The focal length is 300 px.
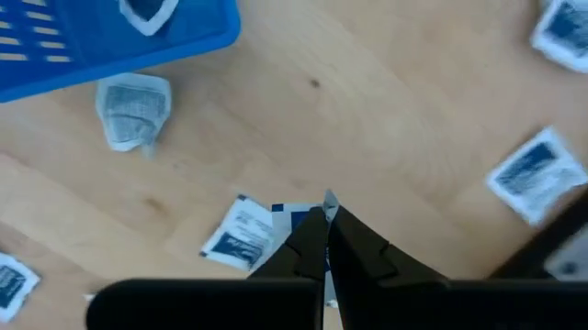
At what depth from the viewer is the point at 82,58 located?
0.548 ft

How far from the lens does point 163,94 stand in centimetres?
17.4

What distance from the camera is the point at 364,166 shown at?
0.632ft

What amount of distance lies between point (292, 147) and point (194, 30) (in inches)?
3.44

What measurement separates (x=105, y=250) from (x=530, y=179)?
0.29 m

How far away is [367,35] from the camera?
17.0 centimetres

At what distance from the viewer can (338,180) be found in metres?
0.20

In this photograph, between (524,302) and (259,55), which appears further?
(259,55)

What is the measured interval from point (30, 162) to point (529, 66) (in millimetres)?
315

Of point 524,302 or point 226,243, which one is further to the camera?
point 226,243

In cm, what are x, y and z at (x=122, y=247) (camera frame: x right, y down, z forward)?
(-12.0, 5.7, 20.5)

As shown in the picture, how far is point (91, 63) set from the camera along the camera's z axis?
0.553 feet

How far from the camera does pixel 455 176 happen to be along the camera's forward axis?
0.643 ft

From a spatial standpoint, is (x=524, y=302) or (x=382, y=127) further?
(x=382, y=127)

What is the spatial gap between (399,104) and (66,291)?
265 millimetres

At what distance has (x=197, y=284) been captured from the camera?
35 millimetres

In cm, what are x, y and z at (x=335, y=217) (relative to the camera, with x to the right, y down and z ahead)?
(1.3, 1.6, 9.2)
